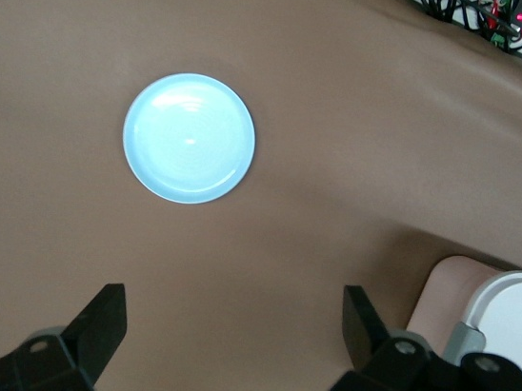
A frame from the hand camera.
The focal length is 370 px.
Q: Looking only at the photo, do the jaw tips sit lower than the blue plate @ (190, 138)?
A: Yes.
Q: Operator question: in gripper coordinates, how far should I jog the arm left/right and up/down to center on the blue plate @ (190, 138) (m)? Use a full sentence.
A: The in-plane displacement from the gripper axis to the blue plate @ (190, 138) amounts to 0.088m to the left and 0.070m up.
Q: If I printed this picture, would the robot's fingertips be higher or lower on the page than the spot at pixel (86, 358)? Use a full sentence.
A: In the picture, the robot's fingertips appear higher than the spot at pixel (86, 358).
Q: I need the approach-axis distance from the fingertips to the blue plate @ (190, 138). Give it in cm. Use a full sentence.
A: Only counting the approach direction, the blue plate @ (190, 138) is forward of the fingertip plane by 38.1cm.
